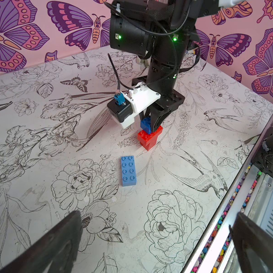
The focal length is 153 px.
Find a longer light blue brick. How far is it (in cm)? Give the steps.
Pixel: (128, 171)
Endpoints: (126, 156), (129, 185)
Apparent span = sqrt((129 - 126)^2 + (185 - 156)^2) = 29 px
True span ≈ 6.7 cm
Distance = focal length * true span / apparent span = 153 * 6.7 / 29 = 35.3 cm
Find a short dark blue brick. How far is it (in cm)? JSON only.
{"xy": [146, 124], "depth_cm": 36.8}
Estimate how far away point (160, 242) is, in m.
0.304
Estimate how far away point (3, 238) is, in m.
0.266
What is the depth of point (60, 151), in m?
0.373
